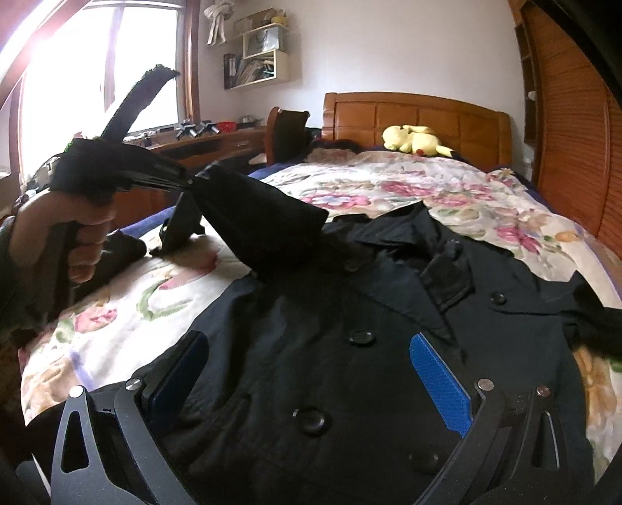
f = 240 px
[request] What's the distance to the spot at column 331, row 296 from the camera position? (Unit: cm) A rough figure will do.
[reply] 29 cm
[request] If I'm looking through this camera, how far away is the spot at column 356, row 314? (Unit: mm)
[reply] 265 mm
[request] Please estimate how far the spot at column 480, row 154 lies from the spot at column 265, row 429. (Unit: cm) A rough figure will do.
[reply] 178 cm
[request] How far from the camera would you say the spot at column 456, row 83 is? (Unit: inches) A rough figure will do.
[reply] 43 in
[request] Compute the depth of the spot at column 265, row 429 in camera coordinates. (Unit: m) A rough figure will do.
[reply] 0.15 m
